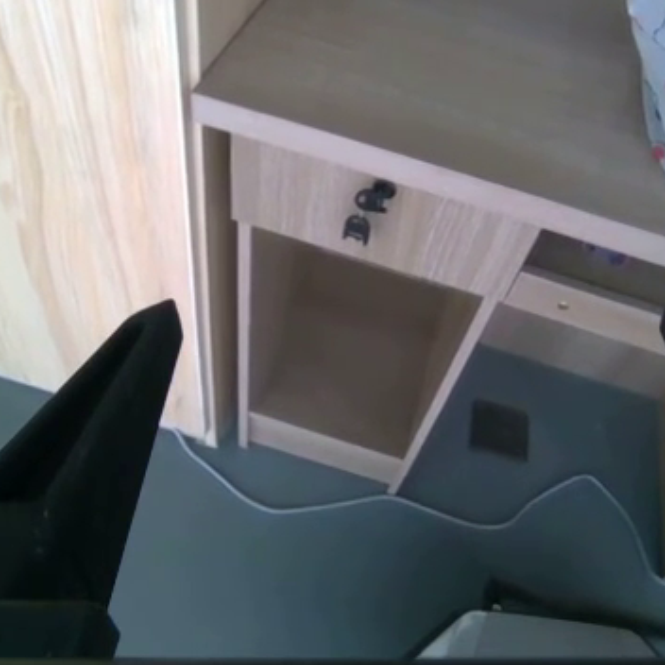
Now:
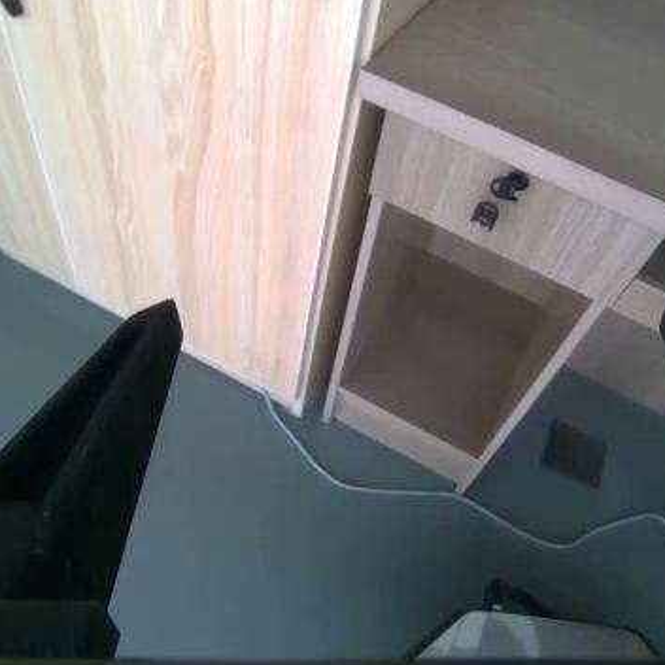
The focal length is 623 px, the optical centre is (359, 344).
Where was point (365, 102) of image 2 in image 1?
[205, 127]
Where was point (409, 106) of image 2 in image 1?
[253, 127]
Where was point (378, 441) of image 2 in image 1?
[301, 456]
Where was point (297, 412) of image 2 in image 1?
[212, 443]
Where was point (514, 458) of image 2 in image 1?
[441, 446]
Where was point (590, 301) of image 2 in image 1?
[481, 298]
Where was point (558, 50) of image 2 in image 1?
[406, 39]
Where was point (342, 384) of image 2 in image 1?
[252, 409]
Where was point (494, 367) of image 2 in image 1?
[405, 360]
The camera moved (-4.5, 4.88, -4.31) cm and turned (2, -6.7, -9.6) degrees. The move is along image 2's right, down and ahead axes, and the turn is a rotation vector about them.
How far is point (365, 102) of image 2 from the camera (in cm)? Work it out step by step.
Same point in image 1: (205, 127)
Lens distortion: small
With the camera's turn undone = (205, 127) rotated by (-2, 6.7, 9.6) degrees = (317, 139)
Disparity in x = 317 - 365 = -48 px
Pixels from centre = 317 - 359 = -42 px
Depth = (focal length * move right - pixels from centre * move ahead) / disparity = (623 * (-4.5) - (-42) * (-4.31)) / (-48) = (-2803.5 - 181.02) / (-48) = -2984.52 / (-48) = 62.2 cm
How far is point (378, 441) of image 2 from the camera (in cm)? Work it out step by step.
Same point in image 1: (301, 456)
Lens distortion: small
With the camera's turn undone = (301, 456) rotated by (-2, 6.7, 9.6) degrees = (354, 473)
Disparity in y = 473 - 441 = 32 px
Pixels from centre = 473 - 344 = 129 px
Depth = (focal length * move down - pixels from centre * move ahead) / disparity = (623 * 4.88 - 129 * (-4.31)) / 32 = (3040.24 - (-555.99)) / 32 = 3596.23 / 32 = 112.4 cm
